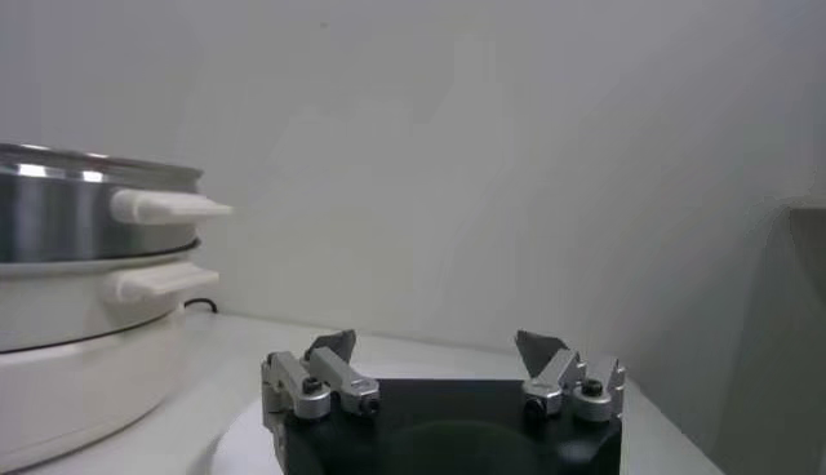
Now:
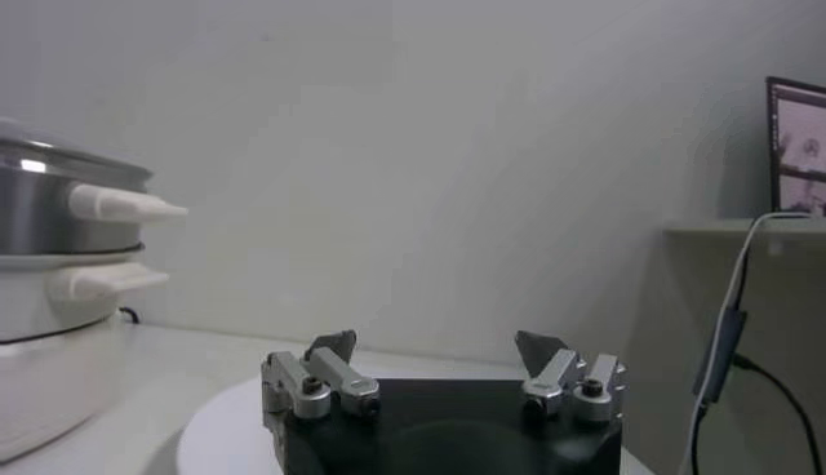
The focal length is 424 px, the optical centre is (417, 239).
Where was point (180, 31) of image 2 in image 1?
[240, 29]
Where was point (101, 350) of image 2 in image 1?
[159, 347]
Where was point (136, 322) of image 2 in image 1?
[215, 311]
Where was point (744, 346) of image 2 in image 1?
out of view
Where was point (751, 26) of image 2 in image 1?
out of view
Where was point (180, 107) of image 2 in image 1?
[243, 104]
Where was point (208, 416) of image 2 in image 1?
[254, 415]
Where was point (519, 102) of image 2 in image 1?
[596, 67]
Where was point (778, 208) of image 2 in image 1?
out of view
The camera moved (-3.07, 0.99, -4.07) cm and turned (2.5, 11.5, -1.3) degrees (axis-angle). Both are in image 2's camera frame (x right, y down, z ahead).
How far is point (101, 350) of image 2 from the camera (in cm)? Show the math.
Same point in image 1: (159, 347)
Lens distortion: small
With the camera's turn undone = (159, 347) rotated by (-2.5, -11.5, 1.3) degrees = (16, 379)
Parallax in x = 16 − 101 = -85 px
Pixels from centre = 16 − 417 = -401 px
Depth = (focal length × move right − pixels from centre × move ahead) / parallax = (424 × (-3.07) − (-401) × (-4.07)) / (-85) = (-1301.68 − 1632.07) / (-85) = -2933.75 / (-85) = 34.5 cm
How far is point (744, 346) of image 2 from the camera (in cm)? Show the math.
Same point in image 1: out of view, so can't triangulate
Depth by eye ≈ 73.9 cm
